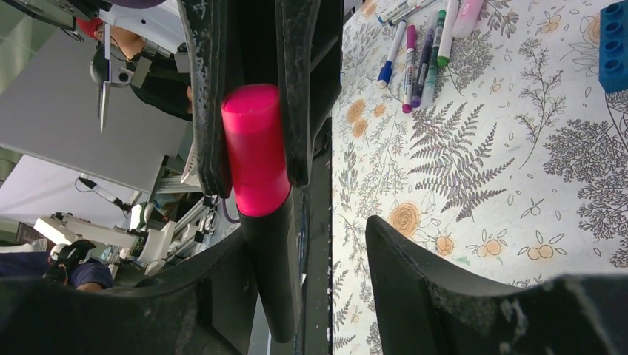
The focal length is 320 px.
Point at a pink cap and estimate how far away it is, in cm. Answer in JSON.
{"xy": [249, 107], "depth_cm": 8.4}
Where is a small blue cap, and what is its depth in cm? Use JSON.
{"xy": [386, 70], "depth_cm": 44.9}
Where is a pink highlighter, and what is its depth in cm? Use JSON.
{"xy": [465, 24], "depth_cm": 35.9}
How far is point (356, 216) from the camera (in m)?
0.40
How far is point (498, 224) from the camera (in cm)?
25.9
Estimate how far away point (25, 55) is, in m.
1.86
